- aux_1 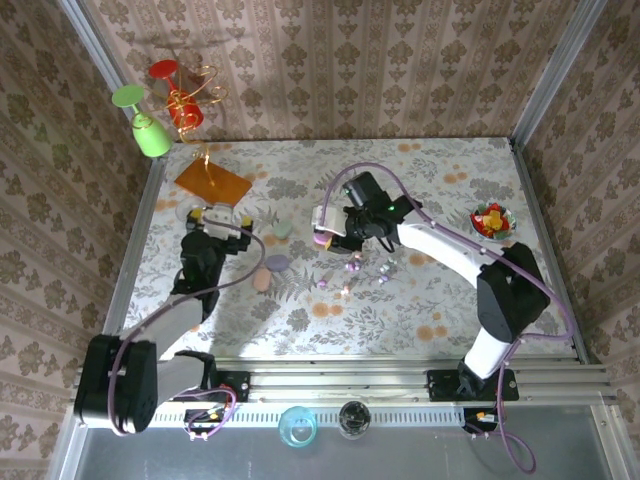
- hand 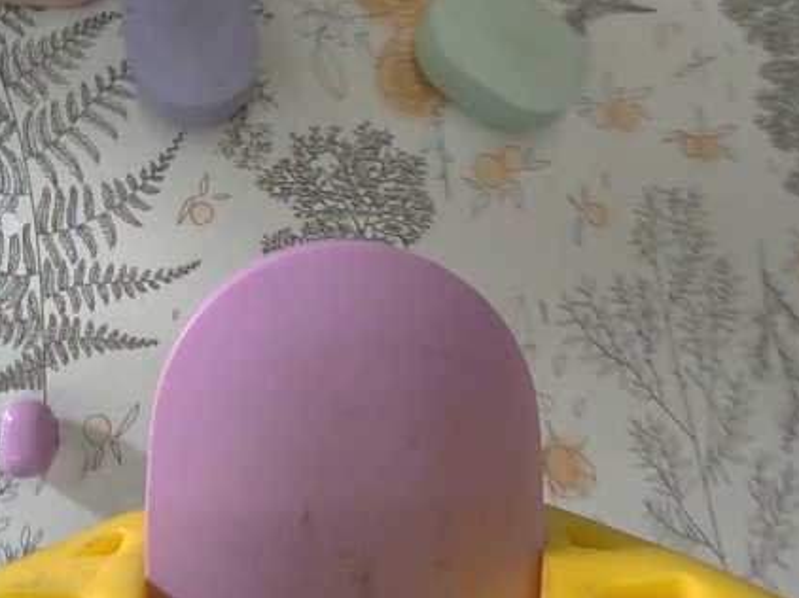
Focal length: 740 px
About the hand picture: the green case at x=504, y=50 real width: 5.7 cm
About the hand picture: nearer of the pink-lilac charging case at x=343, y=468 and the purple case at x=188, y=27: the pink-lilac charging case
